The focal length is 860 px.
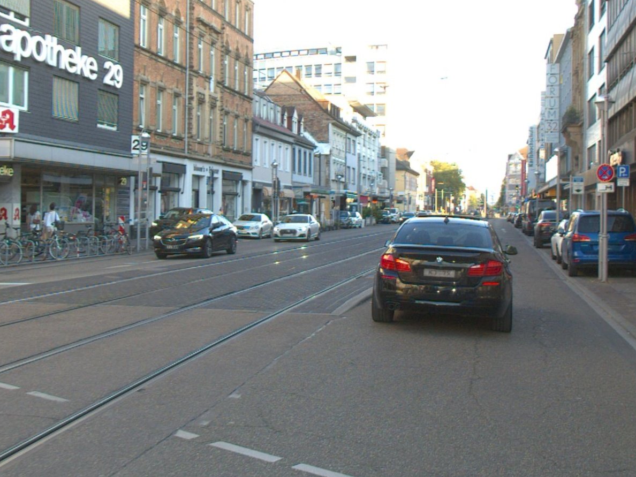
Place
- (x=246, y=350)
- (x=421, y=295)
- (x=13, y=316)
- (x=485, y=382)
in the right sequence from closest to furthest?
(x=485, y=382), (x=246, y=350), (x=421, y=295), (x=13, y=316)

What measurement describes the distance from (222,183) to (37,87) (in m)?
22.5

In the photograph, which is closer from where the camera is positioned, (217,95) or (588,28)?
(217,95)

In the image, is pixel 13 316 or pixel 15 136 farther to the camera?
pixel 15 136

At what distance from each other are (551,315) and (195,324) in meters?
6.09

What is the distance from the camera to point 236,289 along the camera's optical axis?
54.5 ft

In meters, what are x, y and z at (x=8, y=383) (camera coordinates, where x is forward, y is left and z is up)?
(7.37, 2.67, -1.19)

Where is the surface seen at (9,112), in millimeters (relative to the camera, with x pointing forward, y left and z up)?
(28468, 10381, 4058)

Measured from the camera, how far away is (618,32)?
44.9 m

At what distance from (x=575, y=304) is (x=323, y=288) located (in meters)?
4.70

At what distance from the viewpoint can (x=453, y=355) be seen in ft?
31.7

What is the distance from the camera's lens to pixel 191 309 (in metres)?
13.3

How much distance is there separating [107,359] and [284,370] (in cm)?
179

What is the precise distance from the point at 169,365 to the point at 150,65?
1444 inches

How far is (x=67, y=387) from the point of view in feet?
23.9

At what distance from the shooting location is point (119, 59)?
129ft

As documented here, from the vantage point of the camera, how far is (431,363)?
29.9 ft

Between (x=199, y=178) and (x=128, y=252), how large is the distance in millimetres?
19882

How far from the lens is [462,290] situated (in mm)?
10819

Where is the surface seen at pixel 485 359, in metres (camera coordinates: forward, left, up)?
(9.54, -1.81, -1.24)

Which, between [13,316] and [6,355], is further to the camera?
[13,316]

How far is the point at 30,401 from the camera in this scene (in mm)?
6643

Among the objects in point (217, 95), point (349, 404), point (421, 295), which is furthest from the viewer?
point (217, 95)
